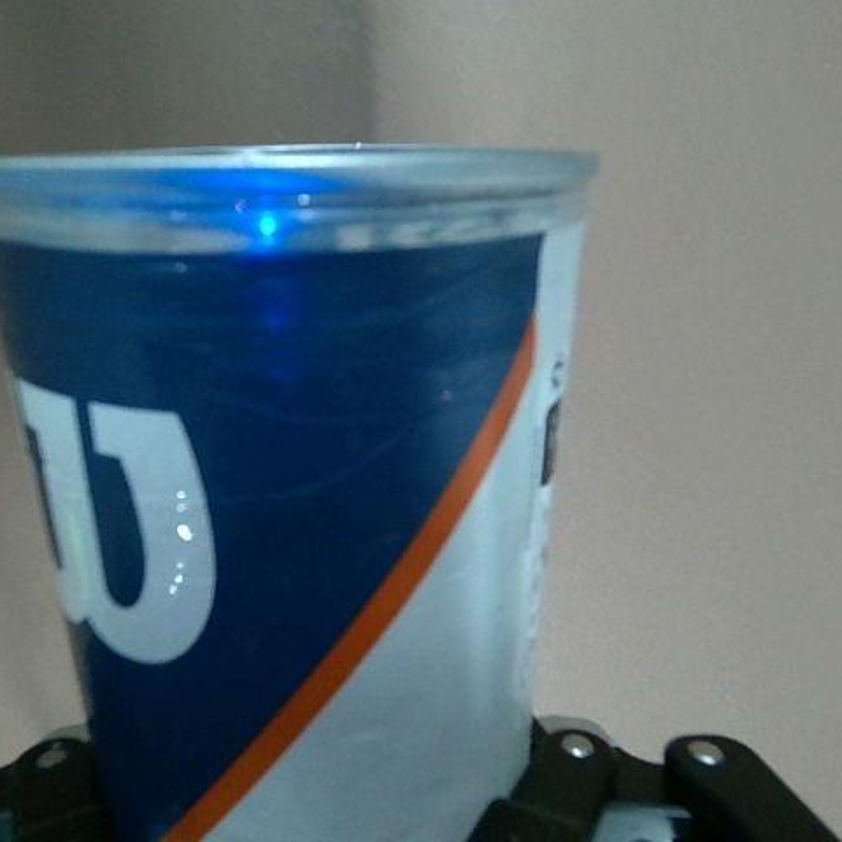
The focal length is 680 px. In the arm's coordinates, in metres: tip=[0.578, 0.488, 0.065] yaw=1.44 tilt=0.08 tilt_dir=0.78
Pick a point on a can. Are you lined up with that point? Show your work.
Can: at (288, 355)
Spot straight below the gripper: (333, 572)
Offset right in the image: about -0.004 m
Offset up in the image: about 0.080 m
Image right, in the arm's axes = (cos(yaw), sin(yaw)) = (cos(1.44), sin(1.44)) = (0.130, 0.991)
Image up, in the arm's axes = (-sin(yaw), cos(yaw)) = (-0.991, 0.130)
Move = offset right * image right + offset up * image up = -0.004 * (0.130, 0.991) + 0.080 * (-0.991, 0.130) = (-0.080, 0.006) m
Goal = tip + move = (0.578, 0.488) + (-0.080, 0.006) = (0.498, 0.494) m
Distance to move = sqrt((-0.080)^2 + 0.006^2) = 0.080 m
Lined up (within 0.02 m)? 0.080 >= 0.02, so no
